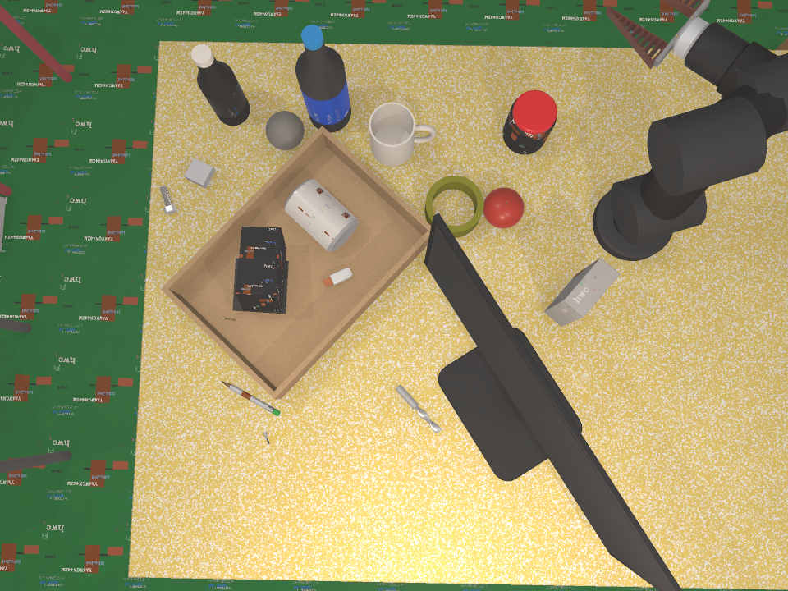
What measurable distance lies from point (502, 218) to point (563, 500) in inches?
18.94

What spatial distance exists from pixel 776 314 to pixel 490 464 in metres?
0.555

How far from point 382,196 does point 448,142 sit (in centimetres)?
15.6

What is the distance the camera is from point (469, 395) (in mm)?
1329

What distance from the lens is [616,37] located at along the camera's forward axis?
234.8 centimetres

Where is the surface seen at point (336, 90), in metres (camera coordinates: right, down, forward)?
(-0.090, -0.320, 1.232)

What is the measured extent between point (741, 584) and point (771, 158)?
72.8 centimetres

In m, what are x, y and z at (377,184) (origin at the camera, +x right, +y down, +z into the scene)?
(-0.028, -0.186, 1.316)

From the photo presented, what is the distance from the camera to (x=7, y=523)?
85.65 inches

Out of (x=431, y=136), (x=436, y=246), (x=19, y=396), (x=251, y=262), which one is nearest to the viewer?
(x=436, y=246)

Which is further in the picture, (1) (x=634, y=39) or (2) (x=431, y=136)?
(2) (x=431, y=136)

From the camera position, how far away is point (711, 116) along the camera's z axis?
0.986m

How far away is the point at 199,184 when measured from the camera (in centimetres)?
137.0

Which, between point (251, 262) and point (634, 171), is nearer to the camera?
point (251, 262)

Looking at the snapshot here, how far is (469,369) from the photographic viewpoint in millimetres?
1335

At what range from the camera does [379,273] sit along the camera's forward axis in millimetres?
1364

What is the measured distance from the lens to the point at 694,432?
1.330 metres
